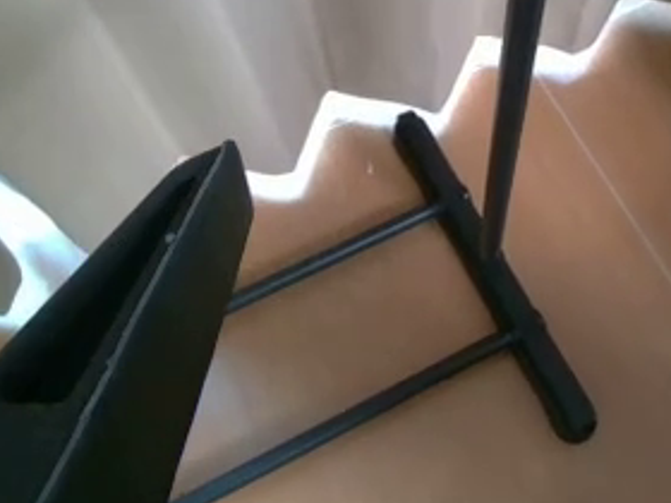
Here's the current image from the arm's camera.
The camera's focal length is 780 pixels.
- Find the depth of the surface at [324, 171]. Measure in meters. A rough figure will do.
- 0.92 m.
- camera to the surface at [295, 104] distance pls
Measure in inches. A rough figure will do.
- 32 in.
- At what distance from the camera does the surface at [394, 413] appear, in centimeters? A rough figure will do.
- 80 cm.
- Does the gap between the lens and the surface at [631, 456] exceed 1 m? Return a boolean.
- False
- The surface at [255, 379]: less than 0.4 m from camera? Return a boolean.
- False
